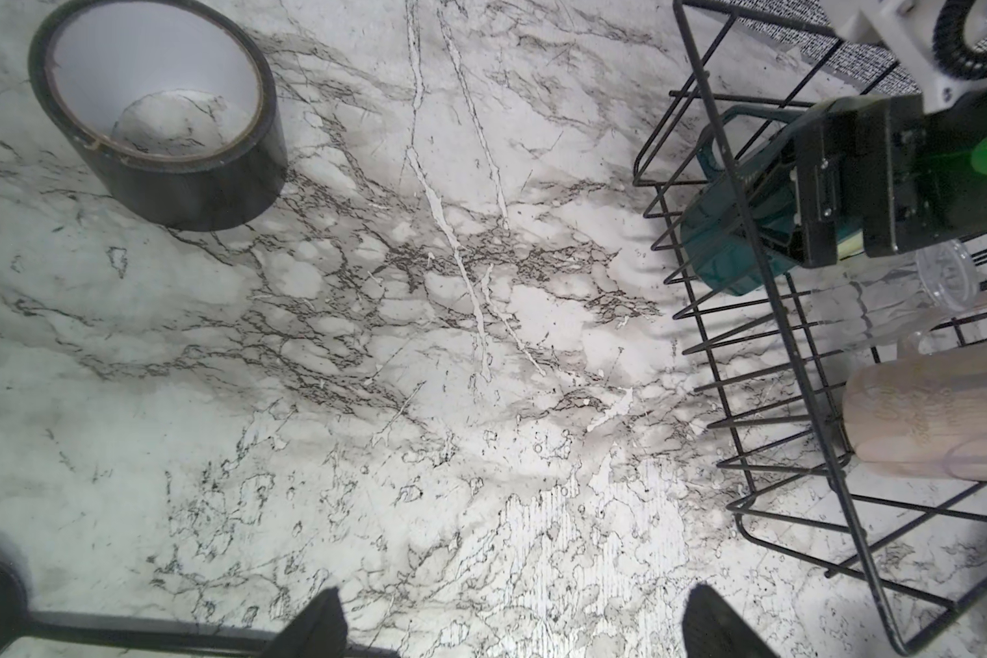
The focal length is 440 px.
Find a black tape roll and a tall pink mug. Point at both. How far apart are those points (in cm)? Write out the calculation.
Black tape roll: at (193, 187), depth ~ 20.7 cm
Tall pink mug: at (963, 416), depth ~ 28.2 cm
Gap across the image ~ 45.8 cm
Depth gap = 28.2 - 20.7 = 7.5 cm
Total distance = sqrt(gap across the image**2 + depth gap**2) = sqrt(45.8**2 + 7.5**2) = 46.4 cm
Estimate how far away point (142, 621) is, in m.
0.195
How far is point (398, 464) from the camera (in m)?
0.249
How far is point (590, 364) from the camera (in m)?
0.309
